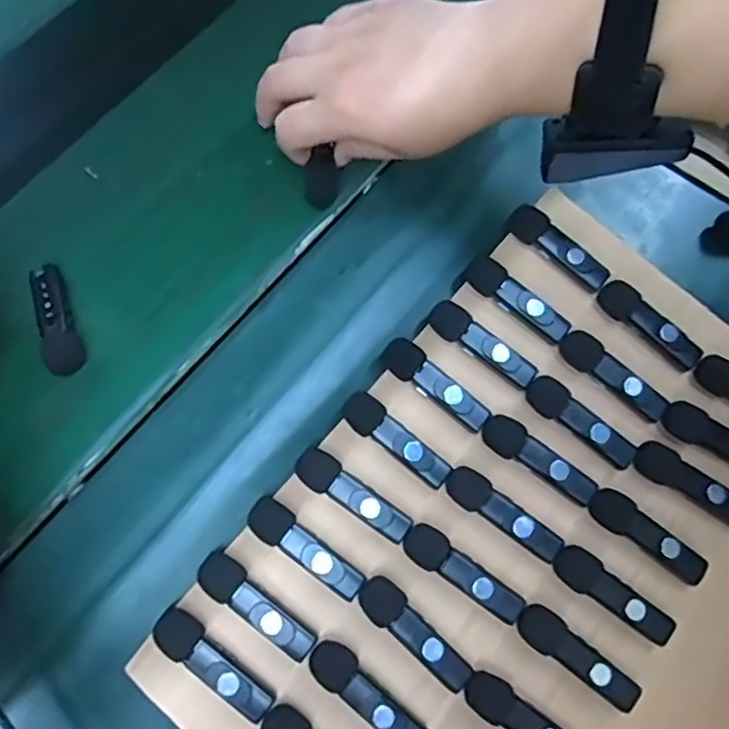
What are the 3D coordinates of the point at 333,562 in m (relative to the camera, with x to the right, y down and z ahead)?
(-0.015, 0.096, 0.316)

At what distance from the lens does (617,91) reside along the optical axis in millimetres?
282

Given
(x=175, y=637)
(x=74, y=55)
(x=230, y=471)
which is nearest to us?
(x=175, y=637)

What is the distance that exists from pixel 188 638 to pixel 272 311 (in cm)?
17.3

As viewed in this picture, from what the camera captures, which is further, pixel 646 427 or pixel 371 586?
pixel 646 427

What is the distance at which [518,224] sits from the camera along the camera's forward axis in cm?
37.4

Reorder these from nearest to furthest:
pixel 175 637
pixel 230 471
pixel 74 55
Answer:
1. pixel 175 637
2. pixel 230 471
3. pixel 74 55

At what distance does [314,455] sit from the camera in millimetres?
333

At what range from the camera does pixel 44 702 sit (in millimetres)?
303

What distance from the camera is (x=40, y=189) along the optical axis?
38.8cm

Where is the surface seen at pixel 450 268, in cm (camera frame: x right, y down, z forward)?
(5.1, -5.7, 38.2)

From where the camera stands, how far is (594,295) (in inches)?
14.57

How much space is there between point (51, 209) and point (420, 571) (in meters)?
0.298

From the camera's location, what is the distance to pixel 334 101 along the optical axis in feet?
1.081

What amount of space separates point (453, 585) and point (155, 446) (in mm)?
171

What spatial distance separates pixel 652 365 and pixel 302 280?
0.206 metres

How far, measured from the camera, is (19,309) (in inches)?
14.35

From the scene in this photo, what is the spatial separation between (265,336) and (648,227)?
0.792 feet

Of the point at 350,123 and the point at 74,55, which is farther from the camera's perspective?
the point at 74,55

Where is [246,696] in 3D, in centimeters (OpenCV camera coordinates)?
(-5.5, 15.3, 30.0)

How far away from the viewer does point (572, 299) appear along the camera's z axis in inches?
14.84

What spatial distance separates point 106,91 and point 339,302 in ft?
1.620

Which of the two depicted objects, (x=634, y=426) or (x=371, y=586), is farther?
(x=634, y=426)
